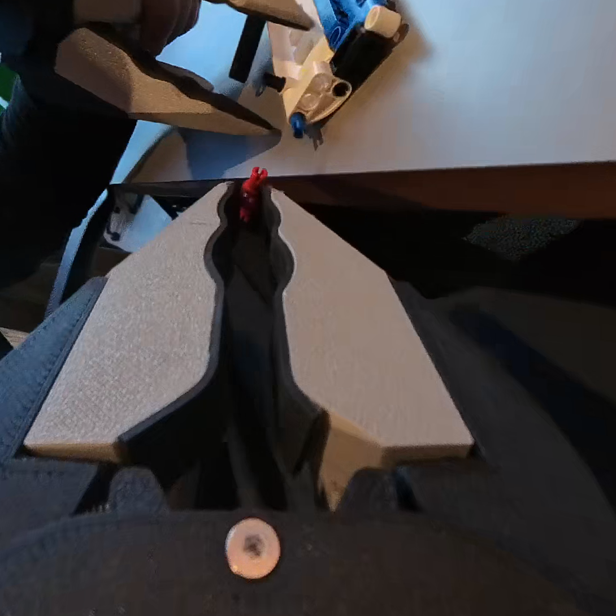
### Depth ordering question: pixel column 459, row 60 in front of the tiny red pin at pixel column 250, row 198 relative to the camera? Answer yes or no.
yes

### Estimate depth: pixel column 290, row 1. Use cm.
approx. 15.0 centimetres

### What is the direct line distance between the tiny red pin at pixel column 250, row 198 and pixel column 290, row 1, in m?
approx. 0.078 metres

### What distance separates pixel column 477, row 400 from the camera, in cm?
approx. 7.8 centimetres

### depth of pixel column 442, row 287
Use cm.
approx. 13.8 centimetres

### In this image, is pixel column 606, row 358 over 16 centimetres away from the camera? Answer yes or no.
no

